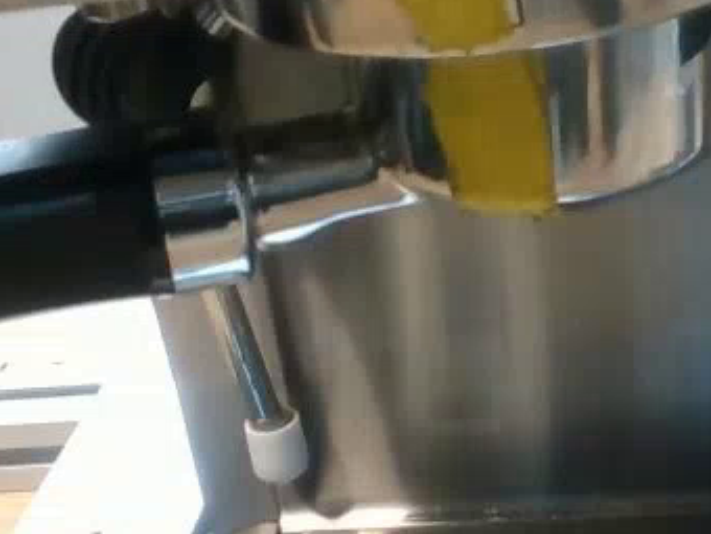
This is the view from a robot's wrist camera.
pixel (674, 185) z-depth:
253 millimetres
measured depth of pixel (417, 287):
276 millimetres
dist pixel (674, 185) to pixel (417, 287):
59 millimetres
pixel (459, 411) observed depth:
291 millimetres
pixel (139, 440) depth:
369 millimetres
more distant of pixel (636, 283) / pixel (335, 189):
Pixel (636, 283)
